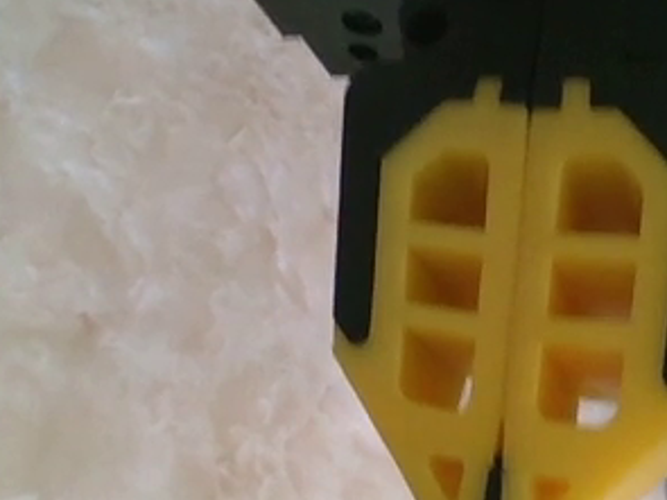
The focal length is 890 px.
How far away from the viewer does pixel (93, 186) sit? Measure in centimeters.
about 44.3 centimeters
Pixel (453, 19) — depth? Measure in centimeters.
about 12.1 centimeters
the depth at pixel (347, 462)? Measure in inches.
about 16.7 inches
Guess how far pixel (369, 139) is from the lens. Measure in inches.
about 4.8 inches
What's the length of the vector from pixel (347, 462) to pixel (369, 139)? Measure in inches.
about 12.8 inches
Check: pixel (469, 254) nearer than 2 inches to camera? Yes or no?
no
